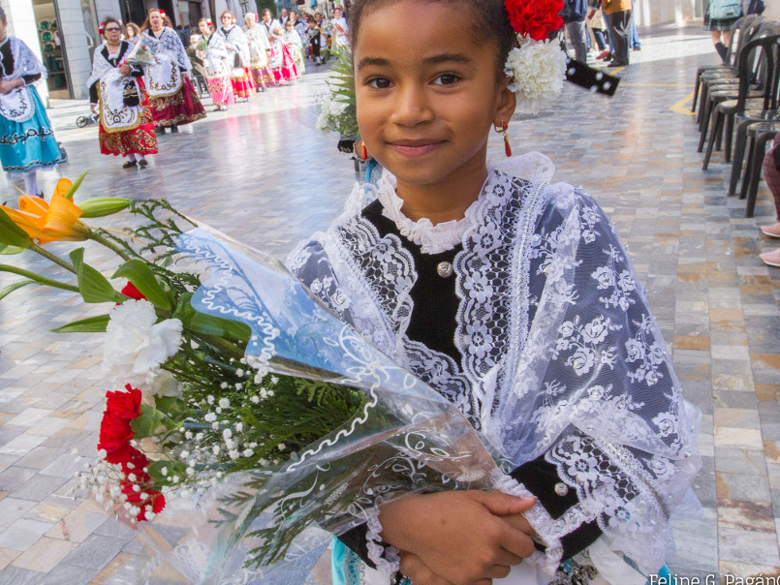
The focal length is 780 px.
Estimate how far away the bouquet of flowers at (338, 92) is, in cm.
319.9
